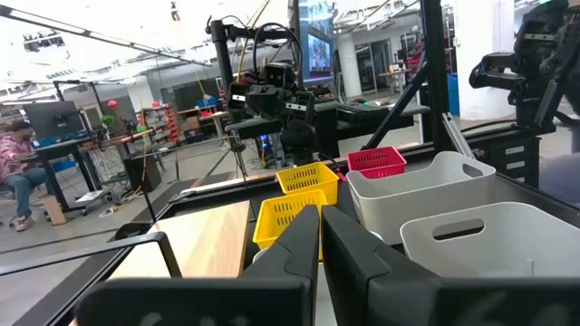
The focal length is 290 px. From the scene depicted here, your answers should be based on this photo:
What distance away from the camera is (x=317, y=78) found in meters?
1.109

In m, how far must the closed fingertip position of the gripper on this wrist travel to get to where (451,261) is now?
0.344

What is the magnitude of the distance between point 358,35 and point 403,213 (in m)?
3.488

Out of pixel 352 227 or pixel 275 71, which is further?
pixel 275 71

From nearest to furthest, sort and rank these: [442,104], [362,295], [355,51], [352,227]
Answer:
[362,295]
[352,227]
[442,104]
[355,51]

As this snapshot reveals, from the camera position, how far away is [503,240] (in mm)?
374

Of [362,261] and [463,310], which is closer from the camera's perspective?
[463,310]

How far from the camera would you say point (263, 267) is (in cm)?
6.2

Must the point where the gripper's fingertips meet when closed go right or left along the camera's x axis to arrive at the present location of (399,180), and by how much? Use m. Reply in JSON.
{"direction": "right", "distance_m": 0.217}

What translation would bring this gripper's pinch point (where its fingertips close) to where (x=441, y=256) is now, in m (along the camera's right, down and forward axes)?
(0.180, 0.097, 0.263)

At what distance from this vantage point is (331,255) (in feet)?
0.277

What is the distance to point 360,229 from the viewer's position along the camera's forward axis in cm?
8.2

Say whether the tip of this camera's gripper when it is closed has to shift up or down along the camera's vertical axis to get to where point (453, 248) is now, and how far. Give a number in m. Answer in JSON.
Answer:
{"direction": "down", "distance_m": 0.087}

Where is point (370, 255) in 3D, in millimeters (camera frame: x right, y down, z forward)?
(18, 21, 67)

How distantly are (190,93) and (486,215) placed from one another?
4.312m

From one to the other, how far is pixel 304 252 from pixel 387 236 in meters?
0.452

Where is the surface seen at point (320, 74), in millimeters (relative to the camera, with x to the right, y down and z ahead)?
(107, -350, 1130)

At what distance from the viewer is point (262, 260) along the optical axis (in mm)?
65

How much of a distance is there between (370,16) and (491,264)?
372.8cm

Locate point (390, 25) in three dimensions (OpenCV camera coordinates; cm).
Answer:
(117.1, -168.2, 350.6)

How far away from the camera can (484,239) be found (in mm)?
371

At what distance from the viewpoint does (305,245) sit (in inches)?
2.81

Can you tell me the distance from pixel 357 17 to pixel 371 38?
29.7cm

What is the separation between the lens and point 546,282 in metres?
0.035

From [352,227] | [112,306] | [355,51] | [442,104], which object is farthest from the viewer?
[355,51]
